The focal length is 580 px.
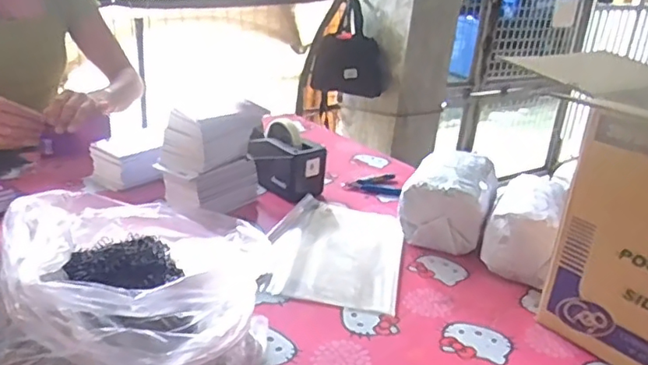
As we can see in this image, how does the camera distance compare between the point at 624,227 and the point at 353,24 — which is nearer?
the point at 624,227

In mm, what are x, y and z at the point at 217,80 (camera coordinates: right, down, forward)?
(-380, -364, 2077)

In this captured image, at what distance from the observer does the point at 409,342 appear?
685mm

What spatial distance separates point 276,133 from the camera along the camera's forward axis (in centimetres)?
104.0

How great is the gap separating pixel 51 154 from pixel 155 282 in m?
0.678

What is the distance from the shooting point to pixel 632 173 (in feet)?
2.035

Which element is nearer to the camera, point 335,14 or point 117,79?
point 117,79

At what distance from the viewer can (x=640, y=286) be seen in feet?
2.069

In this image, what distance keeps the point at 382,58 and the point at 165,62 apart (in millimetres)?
799

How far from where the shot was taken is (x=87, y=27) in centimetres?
132.9

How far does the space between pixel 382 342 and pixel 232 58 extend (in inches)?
62.74

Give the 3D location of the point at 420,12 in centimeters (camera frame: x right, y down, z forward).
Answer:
(34.5, -61.1, 208.6)

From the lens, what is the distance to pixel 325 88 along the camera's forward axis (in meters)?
2.315

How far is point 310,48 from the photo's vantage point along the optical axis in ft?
7.392

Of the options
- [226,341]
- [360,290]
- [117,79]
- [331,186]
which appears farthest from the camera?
[117,79]

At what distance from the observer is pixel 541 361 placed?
676 millimetres

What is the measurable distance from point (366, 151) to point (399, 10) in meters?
1.019

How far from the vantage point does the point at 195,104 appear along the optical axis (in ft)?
6.655

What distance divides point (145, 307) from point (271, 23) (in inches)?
70.32

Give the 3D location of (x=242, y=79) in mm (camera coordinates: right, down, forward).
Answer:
(-300, -381, 2141)

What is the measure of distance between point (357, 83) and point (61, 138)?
1.374 meters

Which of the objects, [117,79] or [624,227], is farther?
[117,79]

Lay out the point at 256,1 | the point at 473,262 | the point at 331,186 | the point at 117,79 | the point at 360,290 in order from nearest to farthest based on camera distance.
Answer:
1. the point at 360,290
2. the point at 473,262
3. the point at 331,186
4. the point at 117,79
5. the point at 256,1
